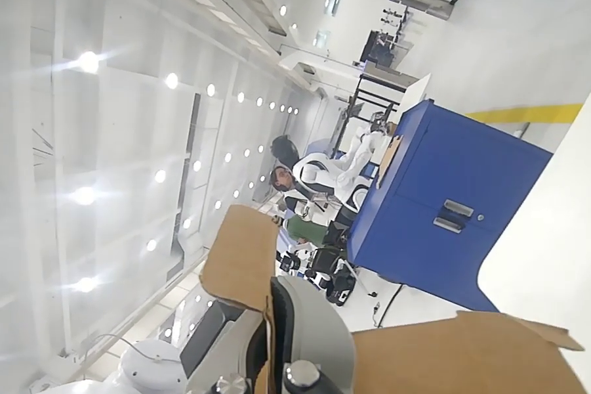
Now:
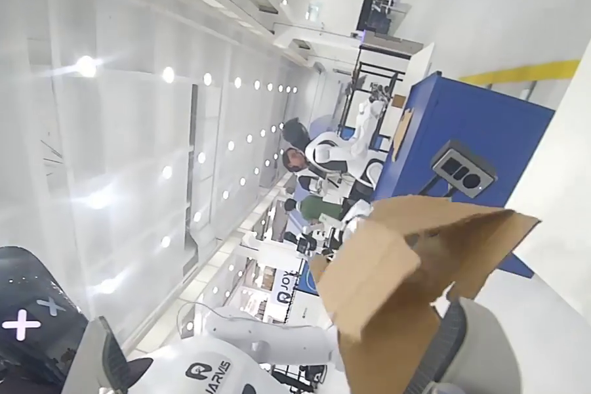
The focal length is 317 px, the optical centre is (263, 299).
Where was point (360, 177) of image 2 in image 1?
[346, 202]
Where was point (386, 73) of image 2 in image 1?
[382, 102]
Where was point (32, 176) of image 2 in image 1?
[16, 165]
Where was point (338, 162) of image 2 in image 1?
[326, 186]
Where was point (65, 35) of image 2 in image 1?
[71, 30]
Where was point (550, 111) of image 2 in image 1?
[548, 154]
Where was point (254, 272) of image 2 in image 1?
hidden
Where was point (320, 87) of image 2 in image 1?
[321, 111]
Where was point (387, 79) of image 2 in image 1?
[383, 108]
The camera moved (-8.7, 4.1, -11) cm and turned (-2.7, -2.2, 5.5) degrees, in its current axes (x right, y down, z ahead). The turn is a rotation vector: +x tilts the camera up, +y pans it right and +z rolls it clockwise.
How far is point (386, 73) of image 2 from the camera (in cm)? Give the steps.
In image 1: (382, 102)
Lens distortion: small
Corrected for the turn = (382, 102) rotated by (2.7, 2.2, -5.5) degrees = (379, 66)
Disparity in x = 379 - 386 = -7 px, too small to triangulate
Depth ≈ 335.6 cm
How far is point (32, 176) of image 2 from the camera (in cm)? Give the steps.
In image 1: (16, 165)
Lens distortion: too large to triangulate
Depth ≈ 318.0 cm
